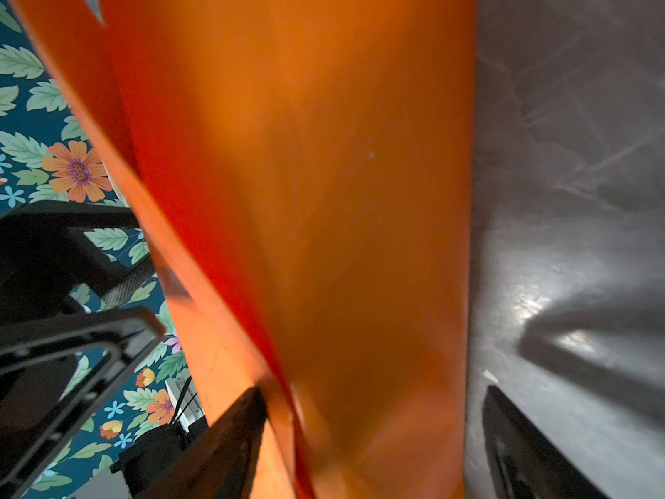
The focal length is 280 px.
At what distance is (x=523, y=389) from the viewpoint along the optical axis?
0.10 m

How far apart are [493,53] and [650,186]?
5.1 cm

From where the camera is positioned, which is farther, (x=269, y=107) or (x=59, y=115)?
(x=59, y=115)

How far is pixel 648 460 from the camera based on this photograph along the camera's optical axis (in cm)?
7.4

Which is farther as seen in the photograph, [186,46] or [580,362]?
[580,362]

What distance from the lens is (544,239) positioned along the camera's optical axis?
0.254ft

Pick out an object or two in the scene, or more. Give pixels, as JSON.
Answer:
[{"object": "paper", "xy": [321, 216]}]

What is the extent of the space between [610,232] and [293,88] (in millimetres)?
85

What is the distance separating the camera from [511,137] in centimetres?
7.6

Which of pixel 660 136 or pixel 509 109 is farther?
pixel 509 109

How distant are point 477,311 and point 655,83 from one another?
0.08 m

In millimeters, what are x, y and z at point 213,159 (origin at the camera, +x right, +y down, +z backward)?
(-26, -19, -65)

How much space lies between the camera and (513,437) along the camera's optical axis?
0.07m

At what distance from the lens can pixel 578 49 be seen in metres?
0.06

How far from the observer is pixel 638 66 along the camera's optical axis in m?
0.05

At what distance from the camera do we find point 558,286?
7.8 centimetres

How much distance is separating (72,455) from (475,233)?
930 millimetres

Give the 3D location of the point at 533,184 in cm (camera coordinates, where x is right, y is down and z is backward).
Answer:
(5.9, -1.8, -7.5)
